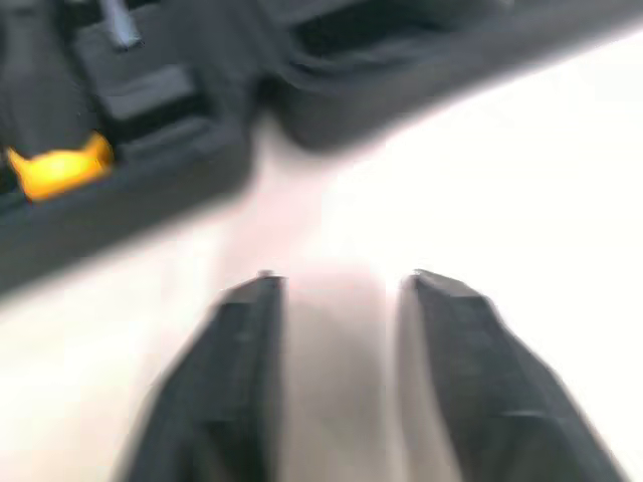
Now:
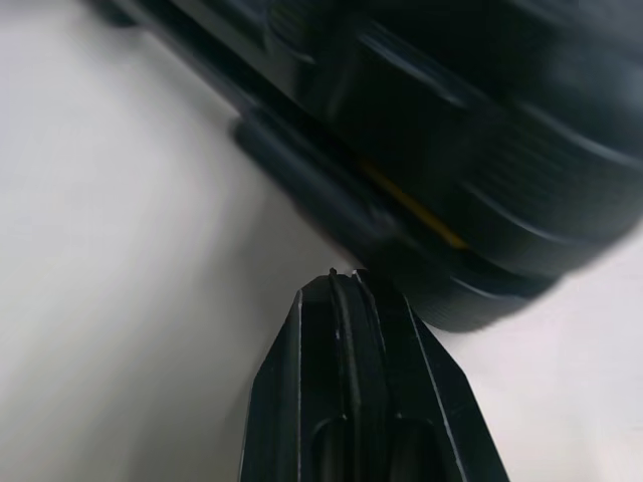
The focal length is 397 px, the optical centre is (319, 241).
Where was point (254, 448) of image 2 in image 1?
on the gripper
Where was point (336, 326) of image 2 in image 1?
moved
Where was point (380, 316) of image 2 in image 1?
moved
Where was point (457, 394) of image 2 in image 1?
on the gripper
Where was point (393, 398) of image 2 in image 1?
on the gripper
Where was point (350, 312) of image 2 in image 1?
moved
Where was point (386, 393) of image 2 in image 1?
on the gripper
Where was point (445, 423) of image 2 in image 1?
on the gripper
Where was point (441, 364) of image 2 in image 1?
on the gripper
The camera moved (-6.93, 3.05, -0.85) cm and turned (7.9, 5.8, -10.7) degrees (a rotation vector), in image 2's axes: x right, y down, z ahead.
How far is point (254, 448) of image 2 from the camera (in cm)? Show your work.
In image 1: it moves with the camera, so can't triangulate
Depth ~ 5.5 cm
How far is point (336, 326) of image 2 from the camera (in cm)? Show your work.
In image 1: it moved, so can't triangulate
Depth ~ 6.7 cm
